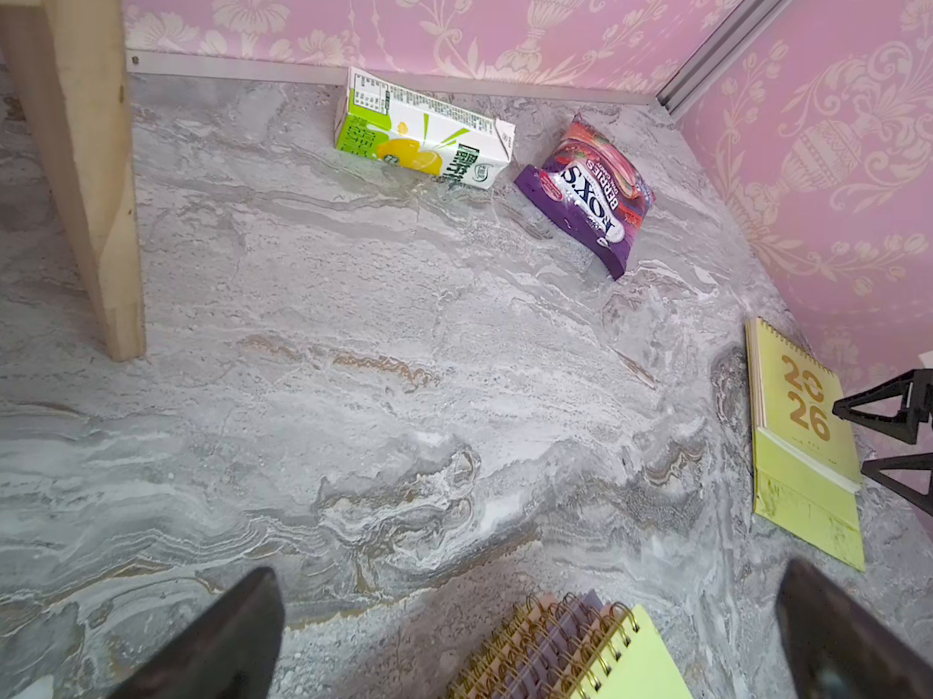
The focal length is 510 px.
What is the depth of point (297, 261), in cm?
33.4
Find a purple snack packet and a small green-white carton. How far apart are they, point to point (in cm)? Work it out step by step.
Purple snack packet: at (586, 187), depth: about 47.8 cm
Small green-white carton: at (400, 128), depth: about 37.9 cm
Offset across the image: about 15.1 cm
Depth offset = 47.8 - 37.9 = 9.9 cm
Straight-line distance = sqrt(offset across the image^2 + depth offset^2) = sqrt(15.1^2 + 9.9^2) = 18.1 cm
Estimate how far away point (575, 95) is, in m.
0.646
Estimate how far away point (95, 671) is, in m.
0.209
